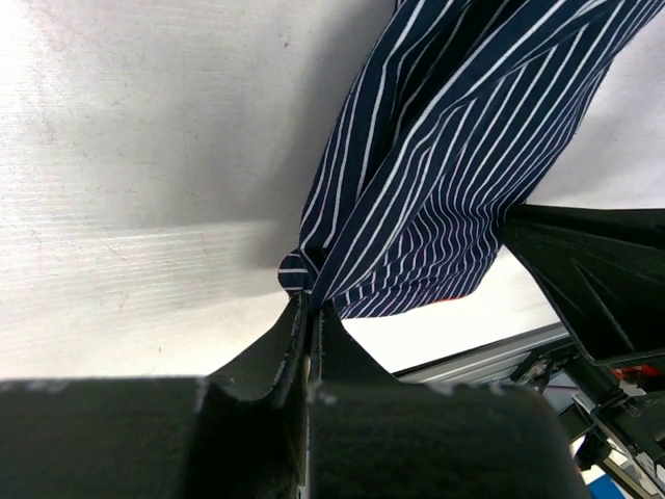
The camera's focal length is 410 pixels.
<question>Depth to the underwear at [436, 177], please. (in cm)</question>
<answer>17.4 centimeters</answer>
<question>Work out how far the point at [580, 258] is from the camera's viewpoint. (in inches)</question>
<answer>7.4 inches</answer>
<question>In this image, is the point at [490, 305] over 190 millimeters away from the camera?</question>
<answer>yes</answer>
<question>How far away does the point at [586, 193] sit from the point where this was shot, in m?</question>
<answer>0.265 meters</answer>
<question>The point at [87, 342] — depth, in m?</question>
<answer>0.175 meters</answer>
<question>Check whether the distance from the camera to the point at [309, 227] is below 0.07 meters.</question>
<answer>no</answer>
